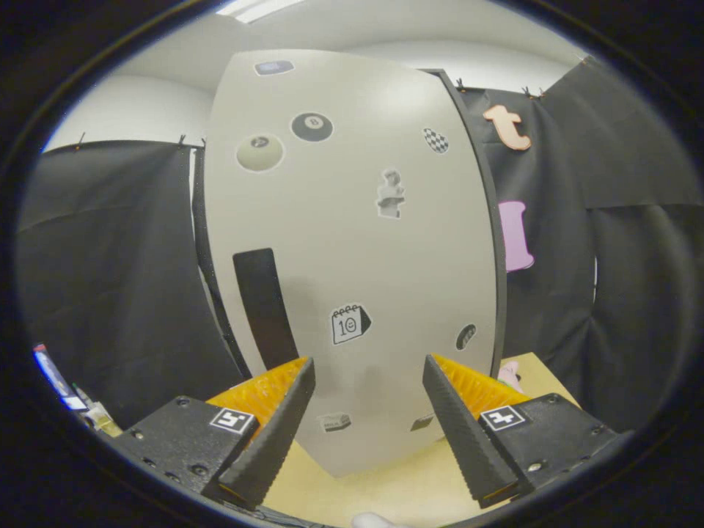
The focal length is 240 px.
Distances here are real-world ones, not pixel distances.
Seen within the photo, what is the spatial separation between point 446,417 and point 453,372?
0.034 meters

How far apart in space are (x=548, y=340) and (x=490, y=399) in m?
1.005

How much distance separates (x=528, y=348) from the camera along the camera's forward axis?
71.6cm

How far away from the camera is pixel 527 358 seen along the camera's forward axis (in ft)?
2.105

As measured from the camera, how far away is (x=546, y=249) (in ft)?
2.181

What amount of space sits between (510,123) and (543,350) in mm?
1117

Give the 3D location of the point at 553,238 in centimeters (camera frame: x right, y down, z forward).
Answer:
(76.5, -11.5, 64.8)

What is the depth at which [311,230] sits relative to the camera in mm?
196

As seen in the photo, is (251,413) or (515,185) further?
(515,185)

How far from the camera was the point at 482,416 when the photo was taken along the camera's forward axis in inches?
2.53

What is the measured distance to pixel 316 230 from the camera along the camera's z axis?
19.8 cm

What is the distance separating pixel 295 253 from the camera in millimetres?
192

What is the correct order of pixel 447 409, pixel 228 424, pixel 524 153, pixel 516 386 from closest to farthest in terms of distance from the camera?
pixel 228 424 < pixel 447 409 < pixel 516 386 < pixel 524 153

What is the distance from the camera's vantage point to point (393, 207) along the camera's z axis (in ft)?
0.741

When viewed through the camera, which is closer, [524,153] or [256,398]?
[256,398]

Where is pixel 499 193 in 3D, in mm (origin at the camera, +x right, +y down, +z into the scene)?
(542, -304, 711)

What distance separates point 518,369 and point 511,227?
0.599 m
